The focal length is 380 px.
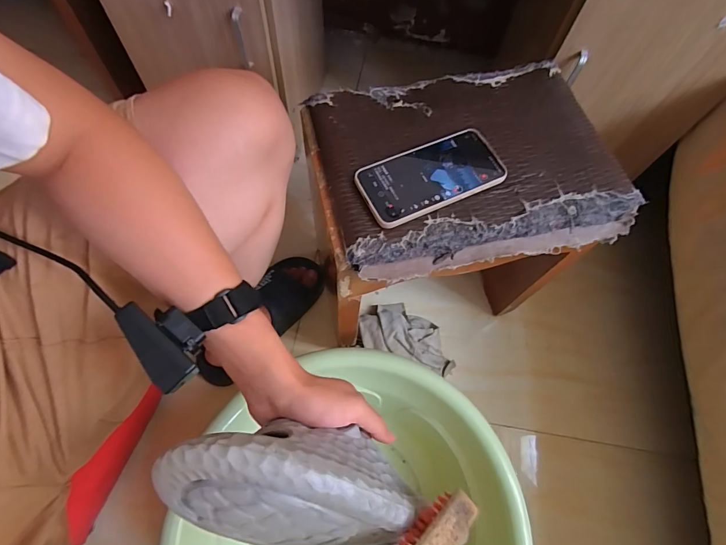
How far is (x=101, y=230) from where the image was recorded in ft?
0.902

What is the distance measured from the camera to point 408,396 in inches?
24.10

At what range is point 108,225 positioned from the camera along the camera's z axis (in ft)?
0.893

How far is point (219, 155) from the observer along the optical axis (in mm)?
333

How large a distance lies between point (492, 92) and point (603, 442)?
675 millimetres

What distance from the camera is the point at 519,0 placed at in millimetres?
1075

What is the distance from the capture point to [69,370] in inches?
13.83

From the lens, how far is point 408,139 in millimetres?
455

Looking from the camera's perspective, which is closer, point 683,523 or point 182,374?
point 182,374

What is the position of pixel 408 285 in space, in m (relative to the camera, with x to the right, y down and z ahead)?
(0.102, 0.030, 0.850)

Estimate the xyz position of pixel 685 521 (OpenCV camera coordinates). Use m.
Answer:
(0.564, 0.434, 0.664)

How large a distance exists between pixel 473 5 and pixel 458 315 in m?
0.940

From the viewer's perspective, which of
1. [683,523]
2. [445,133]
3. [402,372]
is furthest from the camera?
[683,523]

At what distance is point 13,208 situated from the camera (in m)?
0.324

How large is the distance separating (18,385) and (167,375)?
0.547 ft

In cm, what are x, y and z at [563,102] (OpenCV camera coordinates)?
(27.4, -23.2, 51.6)

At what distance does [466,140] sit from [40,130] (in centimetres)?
40.4

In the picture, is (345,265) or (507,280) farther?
(507,280)

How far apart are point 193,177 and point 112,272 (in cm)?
10.9

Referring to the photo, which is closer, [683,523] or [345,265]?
[345,265]

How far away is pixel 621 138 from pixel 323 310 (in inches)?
26.92

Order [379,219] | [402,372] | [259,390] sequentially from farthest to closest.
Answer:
[402,372] → [379,219] → [259,390]

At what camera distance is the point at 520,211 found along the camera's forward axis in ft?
1.407
